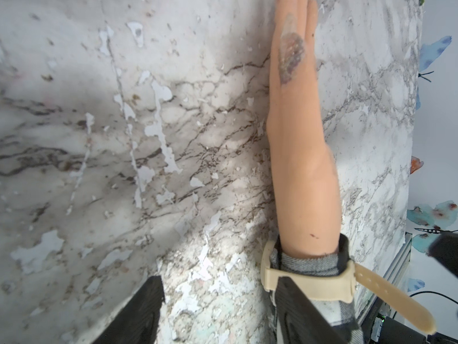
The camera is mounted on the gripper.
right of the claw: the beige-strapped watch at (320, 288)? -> yes
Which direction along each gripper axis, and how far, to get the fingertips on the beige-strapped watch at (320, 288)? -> 6.5 cm to the right, 2.8 cm down and 1.7 cm forward
